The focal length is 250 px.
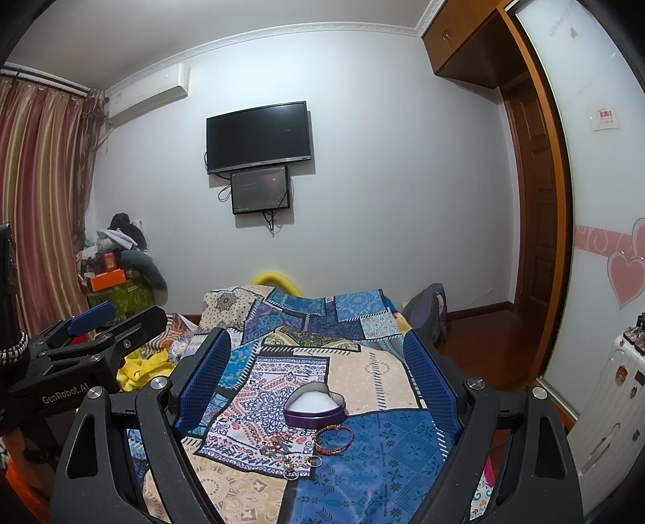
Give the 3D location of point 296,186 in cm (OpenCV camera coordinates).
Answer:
(-11.6, -54.3, 162.2)

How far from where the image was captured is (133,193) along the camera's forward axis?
1.626 m

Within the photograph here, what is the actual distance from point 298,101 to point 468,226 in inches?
61.22

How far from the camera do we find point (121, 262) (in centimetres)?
139.9

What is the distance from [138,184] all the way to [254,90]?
1203 millimetres

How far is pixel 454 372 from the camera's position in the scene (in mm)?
80

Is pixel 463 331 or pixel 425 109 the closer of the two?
pixel 425 109

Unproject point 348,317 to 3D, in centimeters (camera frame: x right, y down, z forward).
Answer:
(13.2, 19.2, 93.7)

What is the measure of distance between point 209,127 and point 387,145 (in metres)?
1.271

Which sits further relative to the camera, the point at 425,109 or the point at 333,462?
the point at 425,109

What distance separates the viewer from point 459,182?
1.583m

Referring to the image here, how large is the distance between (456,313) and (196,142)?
8.135ft

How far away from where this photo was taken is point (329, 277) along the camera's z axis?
1.743 meters

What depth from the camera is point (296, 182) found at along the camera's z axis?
1.617 m

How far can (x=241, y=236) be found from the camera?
1698mm

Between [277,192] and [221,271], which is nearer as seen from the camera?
[277,192]

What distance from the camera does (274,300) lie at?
3.407 feet
